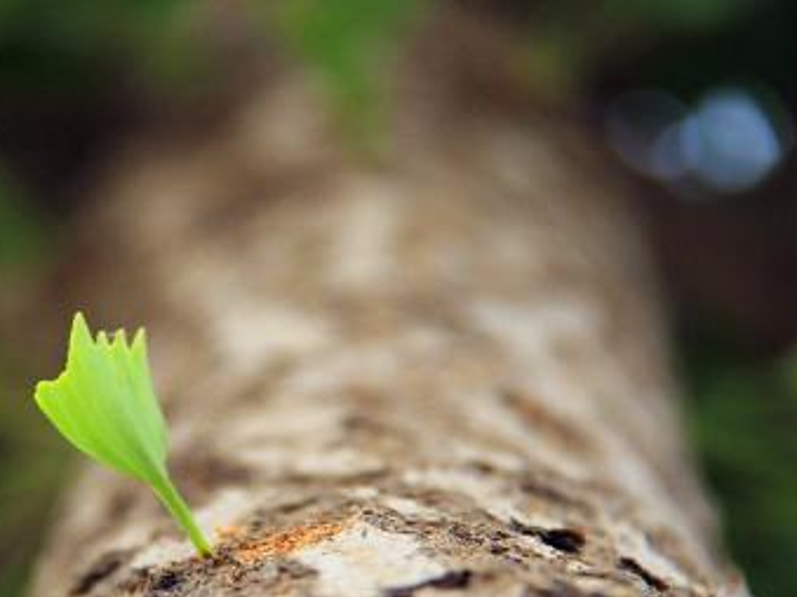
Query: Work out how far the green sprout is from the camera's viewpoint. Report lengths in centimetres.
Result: 27.4
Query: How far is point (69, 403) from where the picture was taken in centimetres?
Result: 27.1
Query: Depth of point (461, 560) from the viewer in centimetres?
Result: 27.8
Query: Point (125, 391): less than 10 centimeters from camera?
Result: no
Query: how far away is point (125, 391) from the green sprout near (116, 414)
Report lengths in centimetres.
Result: 0.3
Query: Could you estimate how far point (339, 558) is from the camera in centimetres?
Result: 28.0
